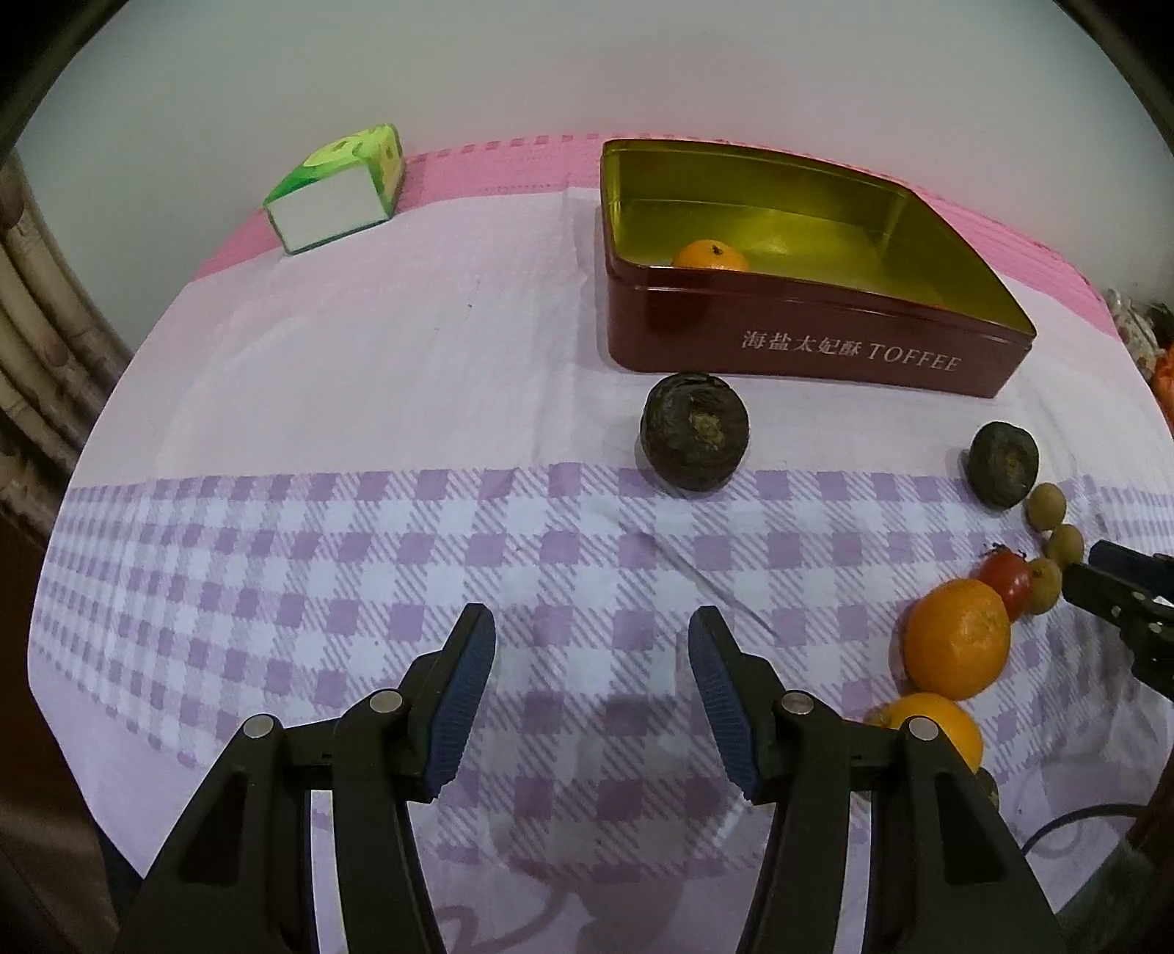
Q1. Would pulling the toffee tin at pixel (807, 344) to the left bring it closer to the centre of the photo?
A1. yes

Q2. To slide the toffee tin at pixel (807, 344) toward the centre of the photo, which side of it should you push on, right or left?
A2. right

